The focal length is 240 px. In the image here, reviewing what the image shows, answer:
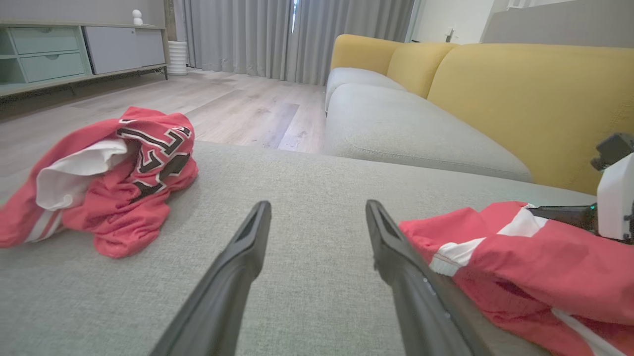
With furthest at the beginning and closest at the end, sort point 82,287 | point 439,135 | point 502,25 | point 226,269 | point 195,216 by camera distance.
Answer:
point 502,25 > point 439,135 > point 195,216 > point 82,287 > point 226,269

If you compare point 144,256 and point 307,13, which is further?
point 307,13

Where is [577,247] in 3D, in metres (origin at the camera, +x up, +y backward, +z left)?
(-0.045, -0.174, -0.198)

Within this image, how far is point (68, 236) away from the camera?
21.2 cm

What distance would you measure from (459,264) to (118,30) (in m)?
2.650

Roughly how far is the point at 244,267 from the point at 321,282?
14.2cm

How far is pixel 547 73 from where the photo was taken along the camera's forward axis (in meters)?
0.706

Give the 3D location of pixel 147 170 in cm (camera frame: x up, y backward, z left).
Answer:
(1.7, -22.8, 16.2)

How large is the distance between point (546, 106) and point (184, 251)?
3.201 ft

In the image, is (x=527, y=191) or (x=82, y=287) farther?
(x=527, y=191)

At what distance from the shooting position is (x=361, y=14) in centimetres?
305.0

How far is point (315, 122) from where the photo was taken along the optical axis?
1.928 meters

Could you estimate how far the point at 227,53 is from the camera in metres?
3.322

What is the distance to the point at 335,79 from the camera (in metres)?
1.903

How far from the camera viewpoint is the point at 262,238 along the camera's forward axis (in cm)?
8.8

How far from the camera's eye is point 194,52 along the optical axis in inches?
130.69

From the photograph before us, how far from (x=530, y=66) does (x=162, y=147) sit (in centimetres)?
108.6
